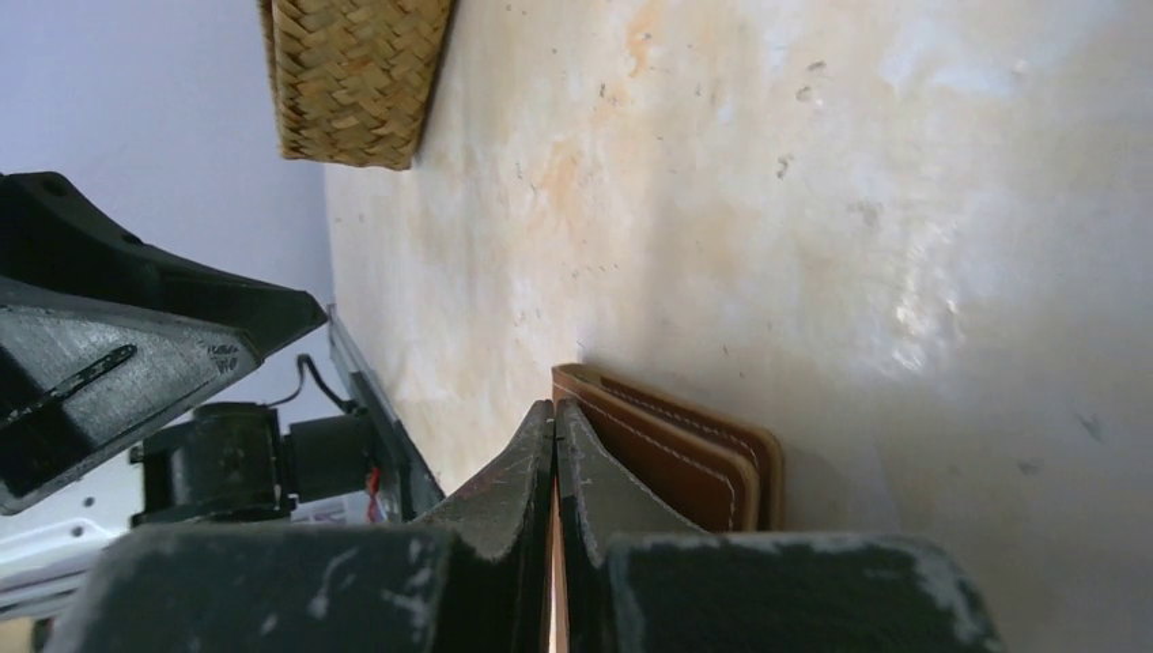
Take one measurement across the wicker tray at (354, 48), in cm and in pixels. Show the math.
Physical span: about 6.0 cm
Edges: (272, 85), (431, 85)
Span in the image = 431 - 272 = 159 px
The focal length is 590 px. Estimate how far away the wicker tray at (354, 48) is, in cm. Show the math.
Distance = focal length * physical span / span in the image = 590 * 6.0 / 159 = 22.3 cm
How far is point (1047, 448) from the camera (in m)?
0.07
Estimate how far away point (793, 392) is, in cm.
10.1
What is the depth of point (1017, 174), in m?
0.07
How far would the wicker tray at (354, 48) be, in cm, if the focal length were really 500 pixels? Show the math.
Distance = focal length * physical span / span in the image = 500 * 6.0 / 159 = 18.9 cm
